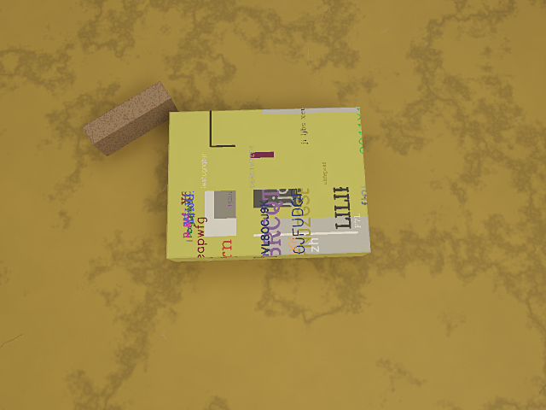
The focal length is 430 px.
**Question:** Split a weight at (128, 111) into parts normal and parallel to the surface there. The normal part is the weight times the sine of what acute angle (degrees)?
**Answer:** 90°

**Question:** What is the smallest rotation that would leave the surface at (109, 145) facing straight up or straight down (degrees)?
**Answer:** 90°

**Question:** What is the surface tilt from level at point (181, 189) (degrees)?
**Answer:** 0°

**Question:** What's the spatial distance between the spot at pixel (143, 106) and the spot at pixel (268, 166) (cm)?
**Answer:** 9 centimeters

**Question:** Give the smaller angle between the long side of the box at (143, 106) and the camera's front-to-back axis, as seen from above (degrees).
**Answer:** 57°

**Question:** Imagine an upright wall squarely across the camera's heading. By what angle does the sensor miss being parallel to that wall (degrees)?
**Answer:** 78°

